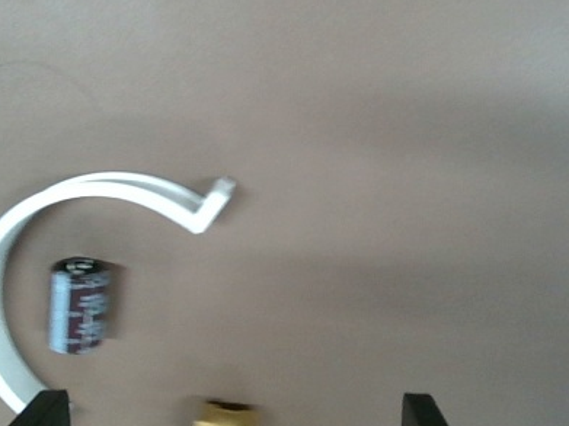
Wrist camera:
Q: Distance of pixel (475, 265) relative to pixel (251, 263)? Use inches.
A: 5.0 inches
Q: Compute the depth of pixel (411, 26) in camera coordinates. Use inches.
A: 11.2 inches
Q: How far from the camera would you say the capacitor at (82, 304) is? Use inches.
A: 12.0 inches
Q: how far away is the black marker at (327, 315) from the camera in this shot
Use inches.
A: No black marker in this image
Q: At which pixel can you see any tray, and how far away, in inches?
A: Not in this picture
